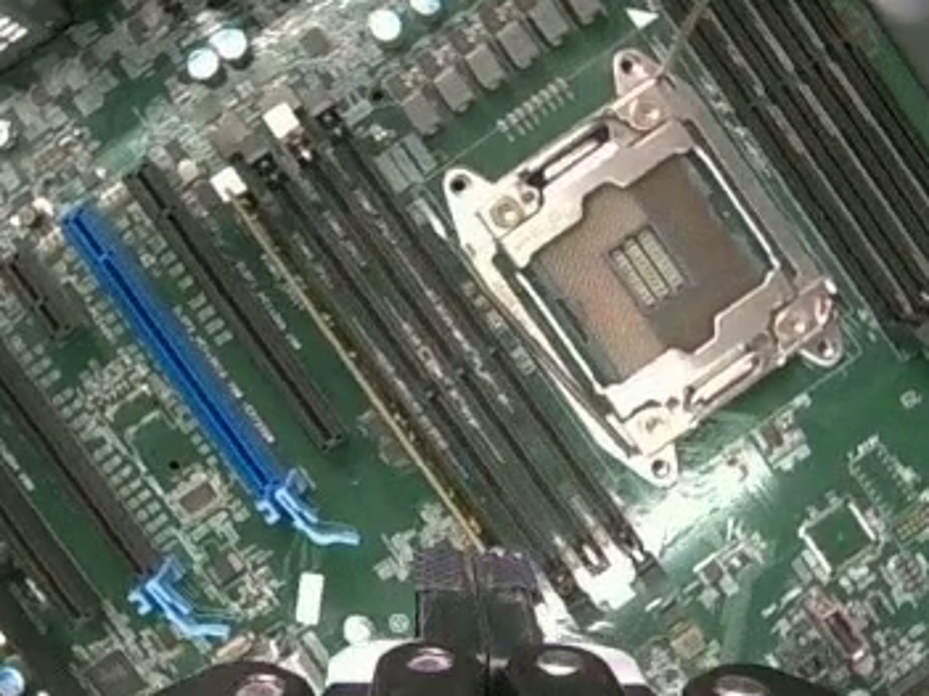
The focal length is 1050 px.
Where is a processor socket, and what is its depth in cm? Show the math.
Location: (633, 247)
Edges: (558, 144), (739, 392)
Size in pixels = sqrt((739 - 558)**2 + (392 - 144)**2) = 307 px
Actual size ~ 8.2 cm
Distance = focal length * actual size / size in pixels = 1050 * 8.2 / 307 = 28.0 cm
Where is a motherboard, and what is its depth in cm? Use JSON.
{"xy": [475, 194], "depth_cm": 27.9}
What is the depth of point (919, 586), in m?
0.287
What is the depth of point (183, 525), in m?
0.282
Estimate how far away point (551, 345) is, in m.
0.281
